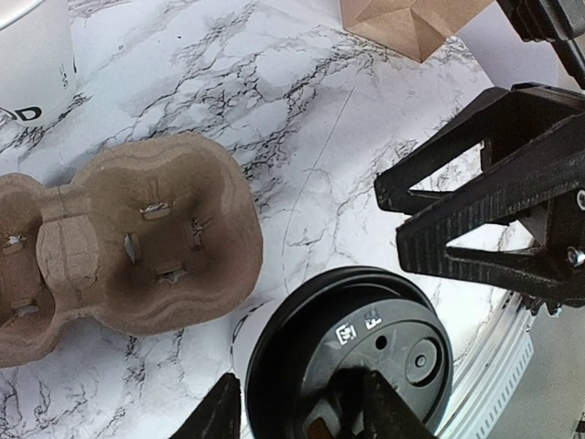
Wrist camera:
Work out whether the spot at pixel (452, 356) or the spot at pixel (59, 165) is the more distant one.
The spot at pixel (59, 165)
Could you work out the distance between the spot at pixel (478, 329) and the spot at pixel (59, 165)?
About 410 mm
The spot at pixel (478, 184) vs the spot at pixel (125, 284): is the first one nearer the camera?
Yes
